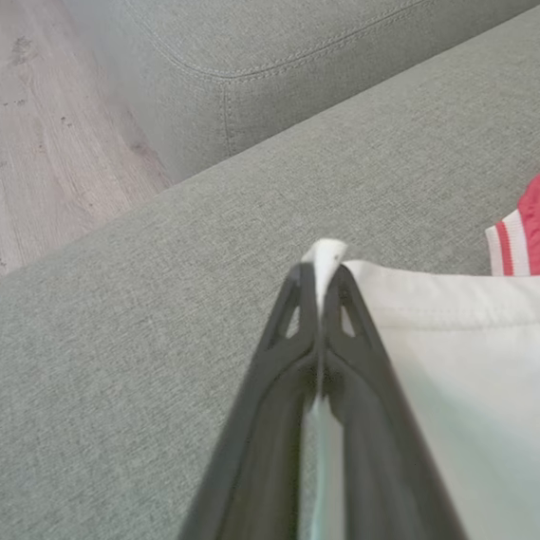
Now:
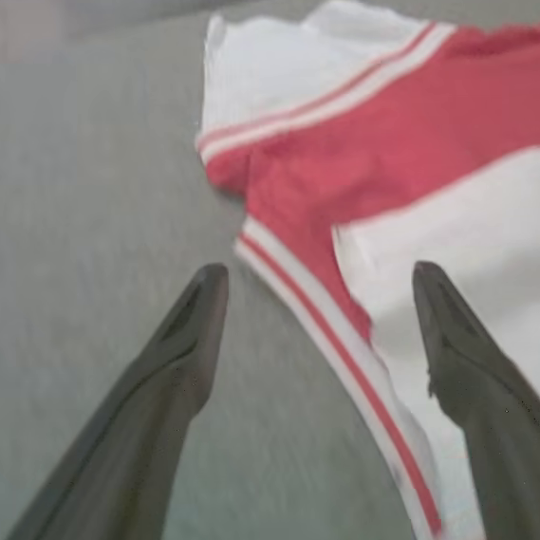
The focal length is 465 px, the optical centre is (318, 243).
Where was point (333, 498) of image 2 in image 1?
out of view
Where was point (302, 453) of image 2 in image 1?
out of view
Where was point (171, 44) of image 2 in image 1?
[275, 239]
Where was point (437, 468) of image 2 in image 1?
out of view
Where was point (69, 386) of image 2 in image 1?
out of view
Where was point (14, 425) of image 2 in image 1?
out of view
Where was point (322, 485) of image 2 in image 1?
out of view
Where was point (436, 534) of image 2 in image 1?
out of view
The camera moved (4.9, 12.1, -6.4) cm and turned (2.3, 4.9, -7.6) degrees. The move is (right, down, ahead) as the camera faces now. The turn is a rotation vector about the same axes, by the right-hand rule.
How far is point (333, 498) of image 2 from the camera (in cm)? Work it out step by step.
Same point in image 1: out of view, so can't triangulate
Depth by eye ≈ 12.8 cm
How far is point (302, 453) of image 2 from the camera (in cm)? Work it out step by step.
Same point in image 1: out of view, so can't triangulate
Depth by eye ≈ 13.5 cm
